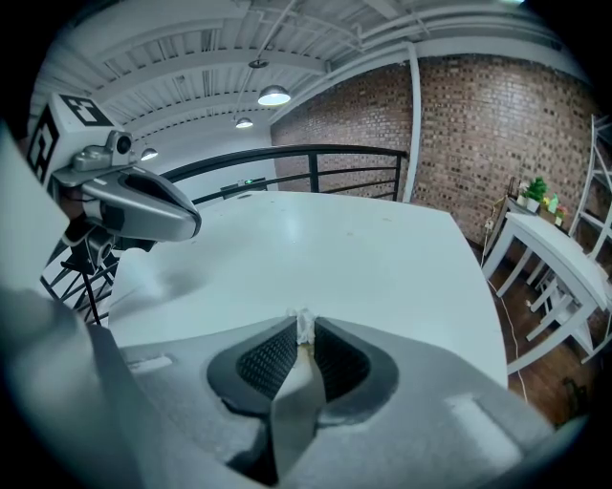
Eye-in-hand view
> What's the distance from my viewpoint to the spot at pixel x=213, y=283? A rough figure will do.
~17 cm
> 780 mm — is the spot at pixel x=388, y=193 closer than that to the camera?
nope
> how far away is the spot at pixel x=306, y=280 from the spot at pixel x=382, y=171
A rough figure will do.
~264 cm
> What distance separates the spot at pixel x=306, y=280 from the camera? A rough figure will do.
~16 cm
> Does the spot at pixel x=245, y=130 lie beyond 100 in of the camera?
yep
